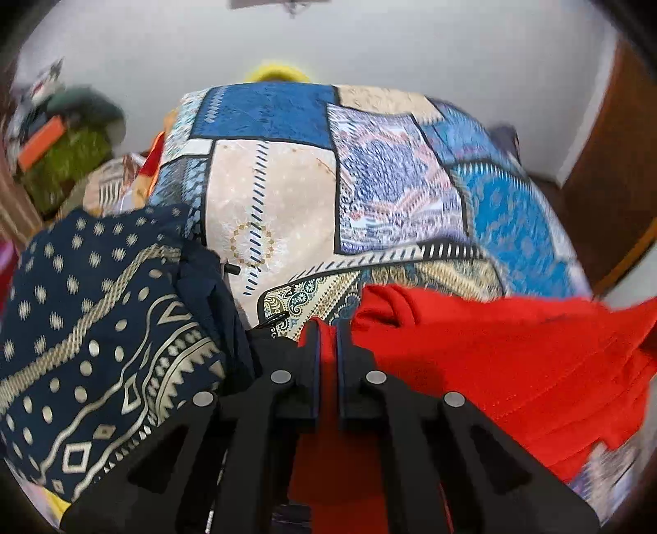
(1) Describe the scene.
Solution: A black two-fingered gripper reaches over a surface covered in blue and cream patchwork-patterned fabric. A plain red cloth lies on the right and a dark navy cloth with cream patterns on the left. Behind are a pale wall, a pile of assorted items on the left and a brown wooden surface on the right.
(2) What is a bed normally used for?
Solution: It is used for sleeping or resting on.
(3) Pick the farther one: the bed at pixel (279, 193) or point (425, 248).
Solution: The bed at pixel (279, 193)
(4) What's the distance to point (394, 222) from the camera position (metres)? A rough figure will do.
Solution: 0.30 m
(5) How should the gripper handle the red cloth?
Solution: Pinch a fold firmly and lift gently.
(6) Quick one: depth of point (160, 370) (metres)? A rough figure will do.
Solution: 0.09 m
